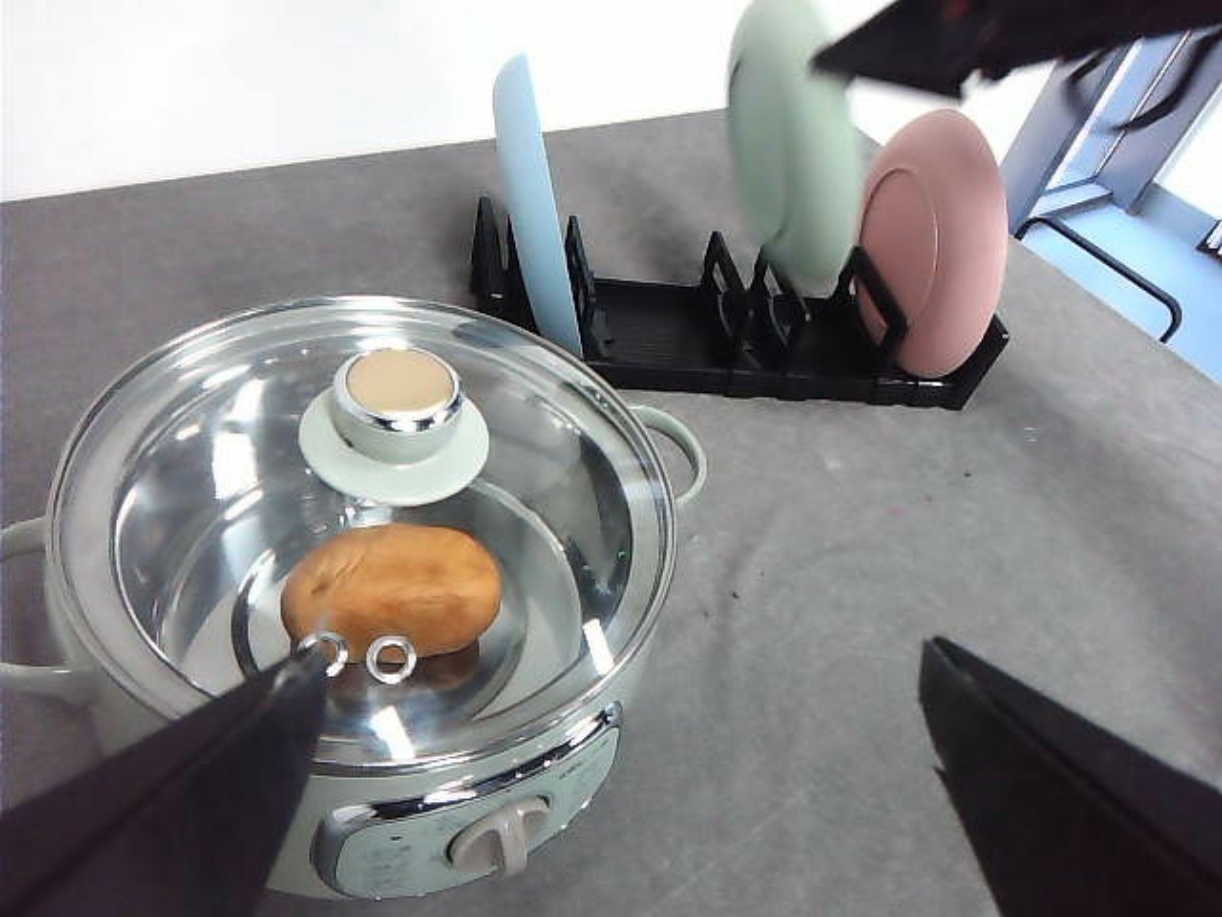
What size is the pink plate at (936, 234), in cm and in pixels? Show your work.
True size ≈ 17.5 cm
Opposite edges: (904, 129), (975, 349)
Size in pixels = √((975 − 904)² + (349 − 129)²) = 231 px
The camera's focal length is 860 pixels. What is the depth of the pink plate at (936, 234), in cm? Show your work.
Distance from the camera = focal length × true size / size in pixels = 860 × 17.5 / 231 = 65.2 cm
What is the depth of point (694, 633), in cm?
51.3
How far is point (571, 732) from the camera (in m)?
0.319
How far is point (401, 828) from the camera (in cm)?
29.5
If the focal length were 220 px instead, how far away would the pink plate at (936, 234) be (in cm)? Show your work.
Distance from the camera = focal length × true size / size in pixels = 220 × 17.5 / 231 = 16.7 cm
